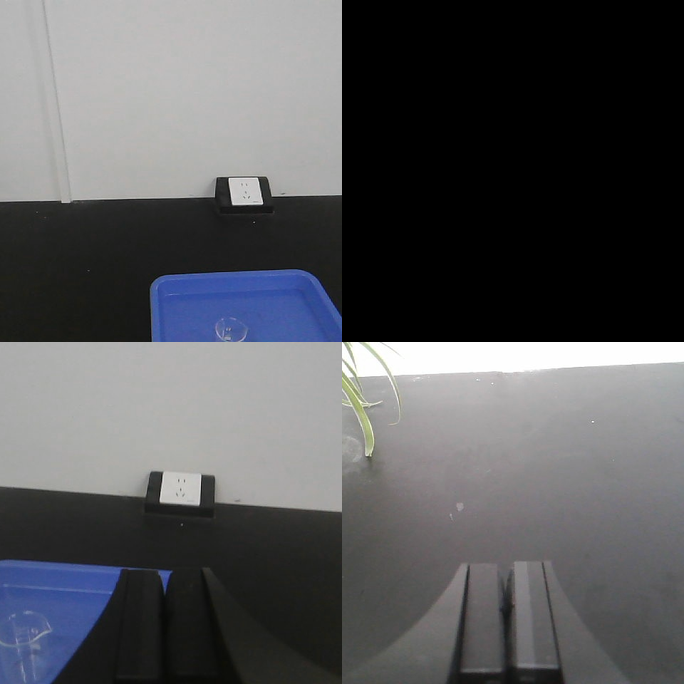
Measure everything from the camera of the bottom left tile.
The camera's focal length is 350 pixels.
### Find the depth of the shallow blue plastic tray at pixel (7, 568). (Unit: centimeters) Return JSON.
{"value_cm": 49.6}

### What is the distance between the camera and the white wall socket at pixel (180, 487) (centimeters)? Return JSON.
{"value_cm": 77.2}

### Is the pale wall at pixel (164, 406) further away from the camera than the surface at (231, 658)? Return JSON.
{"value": true}

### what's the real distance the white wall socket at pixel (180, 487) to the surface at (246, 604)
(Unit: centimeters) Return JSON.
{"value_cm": 33.4}

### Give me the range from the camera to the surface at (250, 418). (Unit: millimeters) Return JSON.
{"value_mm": 748}

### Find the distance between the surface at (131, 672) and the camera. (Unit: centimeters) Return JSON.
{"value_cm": 7.1}

